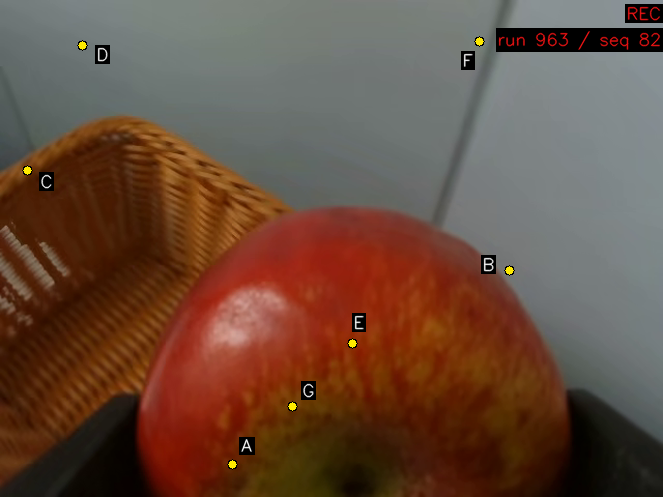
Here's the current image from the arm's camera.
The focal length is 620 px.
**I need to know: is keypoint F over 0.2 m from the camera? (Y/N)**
Y.

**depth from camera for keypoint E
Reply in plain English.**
0.088 m.

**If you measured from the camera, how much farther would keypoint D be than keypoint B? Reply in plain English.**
Keypoint D sits 0.138 m further back.

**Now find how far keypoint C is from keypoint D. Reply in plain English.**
Just about 0.242 m.

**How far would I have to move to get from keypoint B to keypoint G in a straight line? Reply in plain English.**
Best guess: 0.354 m.

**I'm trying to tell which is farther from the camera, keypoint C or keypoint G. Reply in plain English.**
Keypoint C.

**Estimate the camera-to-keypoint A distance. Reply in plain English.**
Around 0.092 m.

